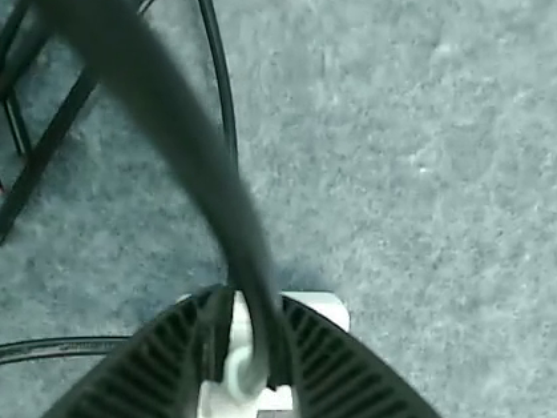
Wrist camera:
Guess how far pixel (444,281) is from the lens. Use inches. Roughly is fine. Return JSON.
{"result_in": 7}
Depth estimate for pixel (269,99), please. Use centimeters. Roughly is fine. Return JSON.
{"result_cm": 18}
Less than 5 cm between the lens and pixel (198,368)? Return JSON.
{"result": false}
